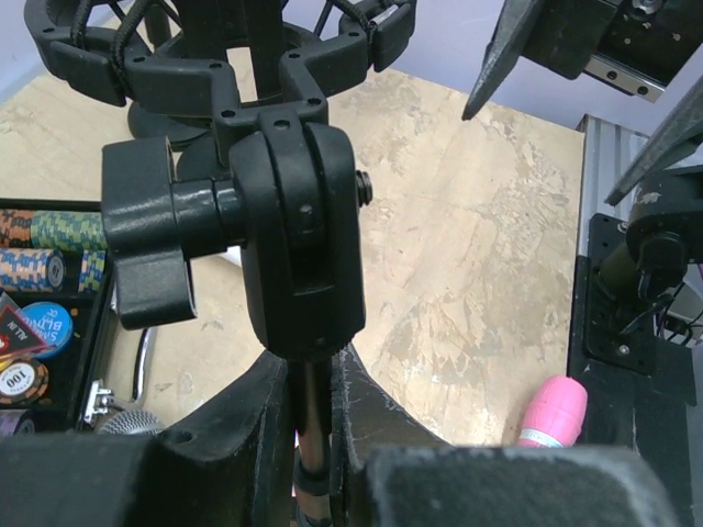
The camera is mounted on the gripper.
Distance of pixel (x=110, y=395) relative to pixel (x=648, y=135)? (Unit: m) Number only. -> 0.754
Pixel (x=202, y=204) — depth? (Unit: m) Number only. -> 0.088
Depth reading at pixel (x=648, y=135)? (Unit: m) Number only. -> 0.687
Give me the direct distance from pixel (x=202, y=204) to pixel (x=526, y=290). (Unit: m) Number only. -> 0.480
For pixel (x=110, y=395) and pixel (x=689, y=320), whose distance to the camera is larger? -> pixel (x=689, y=320)
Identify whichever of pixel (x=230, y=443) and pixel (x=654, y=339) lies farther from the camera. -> pixel (x=654, y=339)
